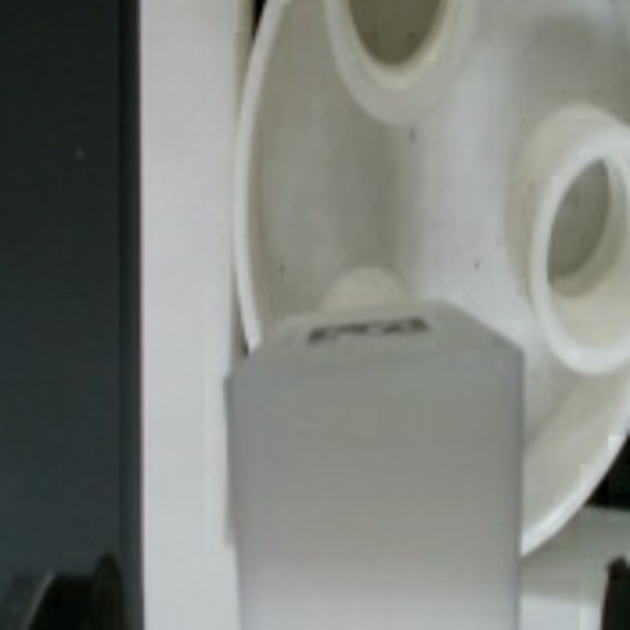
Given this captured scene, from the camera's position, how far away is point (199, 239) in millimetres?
130

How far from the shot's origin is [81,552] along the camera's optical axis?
178 mm

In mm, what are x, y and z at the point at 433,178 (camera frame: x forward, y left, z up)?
(146, -31, 20)

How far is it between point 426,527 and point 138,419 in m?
0.120

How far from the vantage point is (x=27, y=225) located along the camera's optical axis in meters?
0.160

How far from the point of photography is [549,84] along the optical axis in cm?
13.9

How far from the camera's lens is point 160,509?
0.143m

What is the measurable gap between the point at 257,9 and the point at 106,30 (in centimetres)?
4.0

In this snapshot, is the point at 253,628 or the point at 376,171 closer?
the point at 253,628

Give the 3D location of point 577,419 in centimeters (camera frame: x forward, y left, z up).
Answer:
(14.5, -6.8, -1.5)

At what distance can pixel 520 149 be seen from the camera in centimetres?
14.3

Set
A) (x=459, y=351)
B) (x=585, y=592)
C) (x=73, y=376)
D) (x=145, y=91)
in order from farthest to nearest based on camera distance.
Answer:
(x=73, y=376) → (x=585, y=592) → (x=145, y=91) → (x=459, y=351)

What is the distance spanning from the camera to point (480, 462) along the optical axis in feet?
0.224

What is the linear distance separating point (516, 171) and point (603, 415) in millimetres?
40

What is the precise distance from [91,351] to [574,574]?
5.43 inches

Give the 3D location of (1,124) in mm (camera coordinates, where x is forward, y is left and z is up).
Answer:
(155, 84, 29)

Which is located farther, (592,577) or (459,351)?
(592,577)

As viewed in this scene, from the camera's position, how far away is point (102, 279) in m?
0.162

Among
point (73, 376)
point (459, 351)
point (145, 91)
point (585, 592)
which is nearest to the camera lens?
point (459, 351)

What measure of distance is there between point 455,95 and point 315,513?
9.2 cm

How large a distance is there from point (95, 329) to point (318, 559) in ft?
0.375

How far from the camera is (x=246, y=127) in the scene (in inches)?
4.93

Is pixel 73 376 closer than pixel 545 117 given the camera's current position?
No
